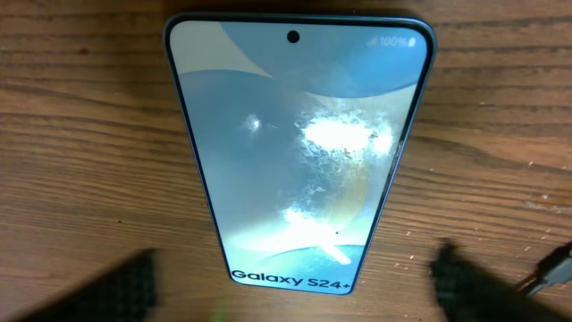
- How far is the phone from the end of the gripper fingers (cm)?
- 5.7 centimeters
